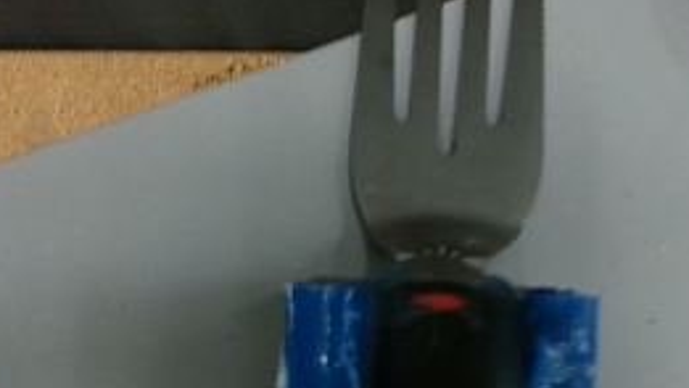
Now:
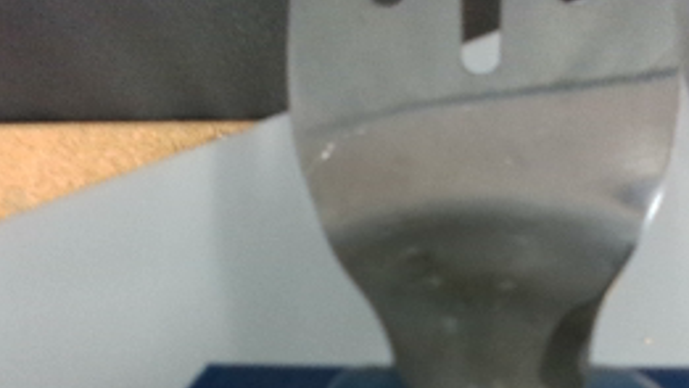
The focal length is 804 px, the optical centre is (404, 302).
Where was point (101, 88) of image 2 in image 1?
[126, 16]
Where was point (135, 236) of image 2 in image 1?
[208, 146]
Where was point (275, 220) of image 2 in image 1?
[333, 134]
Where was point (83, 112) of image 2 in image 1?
[107, 39]
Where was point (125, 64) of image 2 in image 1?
out of view
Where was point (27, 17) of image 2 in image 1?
out of view
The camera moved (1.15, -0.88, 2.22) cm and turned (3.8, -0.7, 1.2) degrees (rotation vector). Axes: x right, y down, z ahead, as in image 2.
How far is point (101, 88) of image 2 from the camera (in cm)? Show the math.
Same point in image 1: (126, 16)
Lens distortion: small
With the camera's turn undone = (126, 16) rotated by (-3.8, 0.7, -1.2) degrees = (137, 81)
Disparity in x = 137 - 101 = 36 px
Pixels from centre = 137 - 404 = -267 px
Depth = (focal length · move right - pixels from centre · move ahead) / disparity = (804 · 1.15 - (-267) · 2.22) / 36 = (924.6 - (-592.74)) / 36 = 1517.34 / 36 = 42.1 cm
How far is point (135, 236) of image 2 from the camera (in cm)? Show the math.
Same point in image 1: (208, 146)
Lens distortion: small
With the camera's turn undone = (208, 146) rotated by (-3.8, 0.7, -1.2) degrees = (218, 205)
Disparity in x = 218 - 135 = 83 px
Pixels from centre = 218 - 404 = -186 px
Depth = (focal length · move right - pixels from centre · move ahead) / disparity = (804 · 1.15 - (-186) · 2.22) / 83 = (924.6 - (-412.92)) / 83 = 1337.52 / 83 = 16.1 cm
